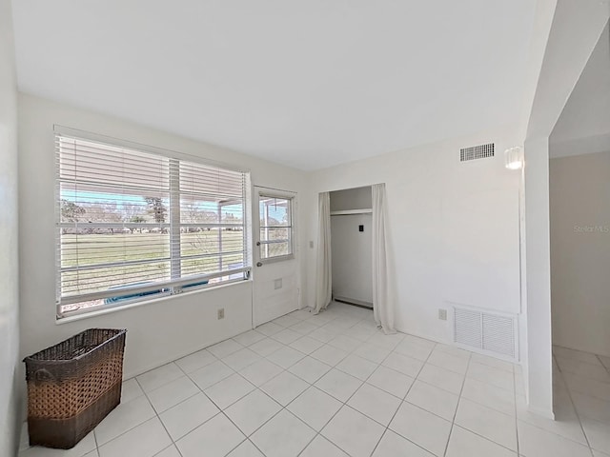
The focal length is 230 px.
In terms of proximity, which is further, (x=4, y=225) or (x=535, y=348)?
(x=535, y=348)

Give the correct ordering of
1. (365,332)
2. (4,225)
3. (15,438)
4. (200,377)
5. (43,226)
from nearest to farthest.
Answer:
(4,225) → (15,438) → (43,226) → (200,377) → (365,332)

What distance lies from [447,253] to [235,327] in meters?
2.74

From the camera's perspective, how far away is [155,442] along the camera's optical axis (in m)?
1.50

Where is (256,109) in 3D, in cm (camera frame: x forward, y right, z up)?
(200, -41, 103)

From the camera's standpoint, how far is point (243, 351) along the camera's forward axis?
2.61m

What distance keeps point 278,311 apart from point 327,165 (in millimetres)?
2417

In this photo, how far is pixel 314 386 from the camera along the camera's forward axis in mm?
2025

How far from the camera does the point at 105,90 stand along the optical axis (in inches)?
67.8

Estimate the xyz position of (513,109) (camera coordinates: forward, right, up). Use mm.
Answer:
(2035, 1819, 1045)

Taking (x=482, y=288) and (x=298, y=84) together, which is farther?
(x=482, y=288)

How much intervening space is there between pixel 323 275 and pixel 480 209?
2.33 meters

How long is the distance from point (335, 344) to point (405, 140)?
253cm

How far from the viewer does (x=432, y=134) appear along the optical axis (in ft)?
8.43

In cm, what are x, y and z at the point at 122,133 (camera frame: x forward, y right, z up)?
(216, -169, 88)

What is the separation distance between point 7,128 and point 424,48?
230 cm

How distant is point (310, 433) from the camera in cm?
155

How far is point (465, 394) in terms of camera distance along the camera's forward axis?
1.90m

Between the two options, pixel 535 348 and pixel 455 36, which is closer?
pixel 455 36

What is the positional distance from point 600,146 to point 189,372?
469cm

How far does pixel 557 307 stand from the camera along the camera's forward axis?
2646mm

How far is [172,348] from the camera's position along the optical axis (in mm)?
2426

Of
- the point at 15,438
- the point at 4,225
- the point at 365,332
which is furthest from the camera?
the point at 365,332
